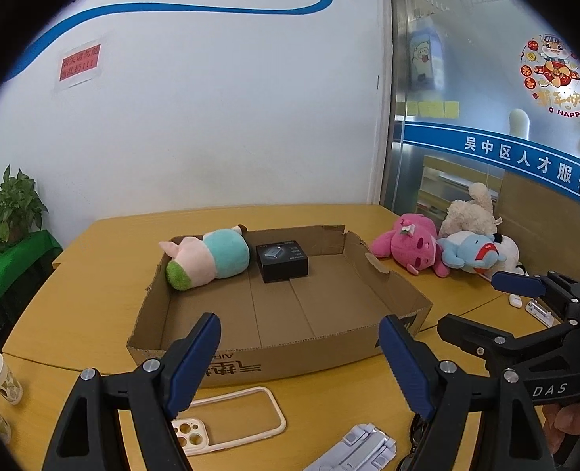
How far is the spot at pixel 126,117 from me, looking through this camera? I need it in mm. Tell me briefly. Its depth is about 731 mm.
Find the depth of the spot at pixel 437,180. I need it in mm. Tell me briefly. That's 859 mm.
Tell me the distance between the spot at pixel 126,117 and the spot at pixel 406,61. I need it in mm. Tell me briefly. 1261 mm or so.
